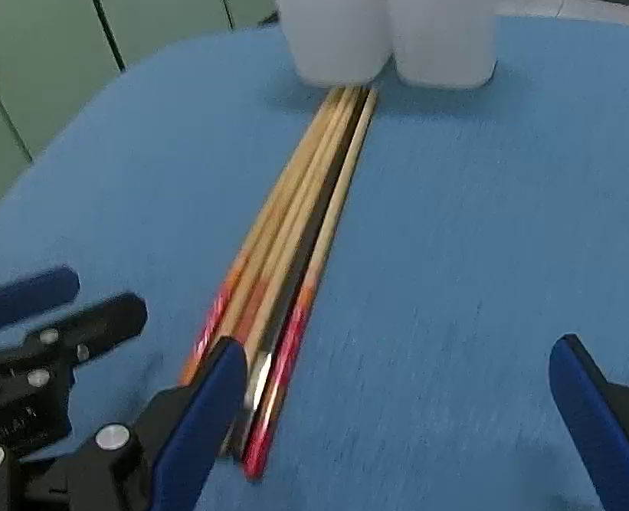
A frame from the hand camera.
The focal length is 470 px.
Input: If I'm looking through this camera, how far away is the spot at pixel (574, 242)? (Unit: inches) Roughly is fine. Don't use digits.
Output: seven inches
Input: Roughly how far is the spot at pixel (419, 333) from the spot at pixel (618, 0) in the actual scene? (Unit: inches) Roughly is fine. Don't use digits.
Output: eighty-two inches
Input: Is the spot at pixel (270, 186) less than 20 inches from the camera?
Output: yes
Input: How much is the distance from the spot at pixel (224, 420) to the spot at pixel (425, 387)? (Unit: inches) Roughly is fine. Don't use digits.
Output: three inches
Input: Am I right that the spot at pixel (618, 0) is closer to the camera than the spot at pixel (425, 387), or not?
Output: no
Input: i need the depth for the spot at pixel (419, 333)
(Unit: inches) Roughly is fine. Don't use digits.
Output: seven inches
